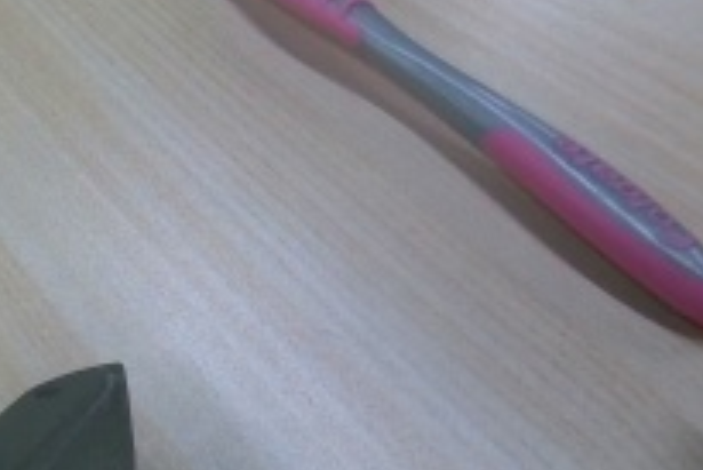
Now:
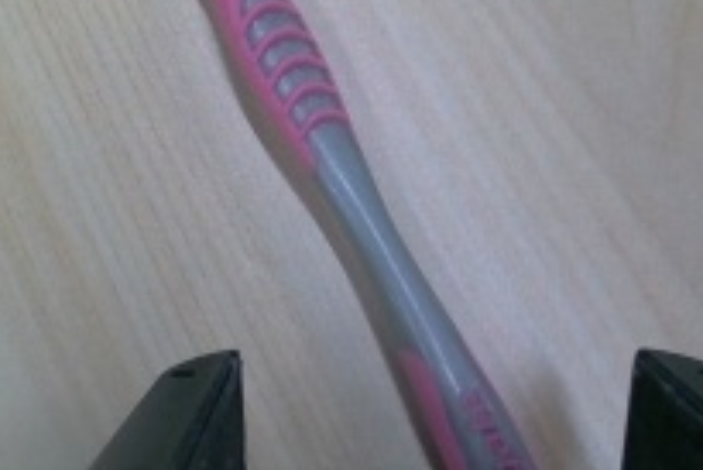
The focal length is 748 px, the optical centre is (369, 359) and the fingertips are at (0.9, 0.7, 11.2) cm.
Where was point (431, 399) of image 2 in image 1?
[519, 157]
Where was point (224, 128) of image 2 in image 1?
[270, 61]
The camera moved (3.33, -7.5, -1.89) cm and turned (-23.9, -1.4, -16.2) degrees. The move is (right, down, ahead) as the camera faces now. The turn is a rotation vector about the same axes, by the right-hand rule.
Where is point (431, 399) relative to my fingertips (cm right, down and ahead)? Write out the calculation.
Same point in image 1: (519, 157)
Lens distortion: small
Corrected for the turn = (519, 157) rotated by (23.9, 1.4, 16.2) degrees = (687, -173)
Parallax in y = -173 - 399 = -572 px
Pixels from centre = -173 - 359 = -532 px
Depth = (focal length * move down - pixels from centre * move ahead) / parallax = (748 * (-7.5) - (-532) * (-1.89)) / (-572) = (-5610 - 1005.48) / (-572) = -6615.48 / (-572) = 11.6 cm
Right of the camera = (x - centre x) * depth / focal length = (431 - 369) * 11.6 / 748 = 1.0 cm
Down from the camera = (y - centre y) * depth / focal length = (399 - 359) * 11.6 / 748 = 0.6 cm
Offset = (right, down, depth) - fingertips = (1.0, 0.6, 11.6) - (0.9, 0.7, 11.2) = (0.1, -0.1, 0.4) cm
Would closing now pinch that exact spot? yes
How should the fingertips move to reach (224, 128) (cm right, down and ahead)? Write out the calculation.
Same point in image 1: (270, 61)
Lens distortion: small
Corrected for the turn = (270, 61) rotated by (23.9, 1.4, 16.2) degrees = (429, -421)
Parallax in y = -421 - 128 = -549 px
Pixels from centre = -421 - 359 = -780 px
Depth = (focal length * move down - pixels from centre * move ahead) / parallax = (748 * (-7.5) - (-780) * (-1.89)) / (-549) = (-5610 - 1474.2) / (-549) = -7084.2 / (-549) = 12.9 cm
Right of the camera = (x - centre x) * depth / focal length = (224 - 369) * 12.9 / 748 = -2.5 cm
Down from the camera = (y - centre y) * depth / focal length = (128 - 359) * 12.9 / 748 = -4.0 cm
Offset = (right, down, depth) - fingertips = (-2.5, -4.0, 12.9) - (0.9, 0.7, 11.2) = (-3.4, -4.7, 1.7) cm
Would closing now pinch that exact spot? no
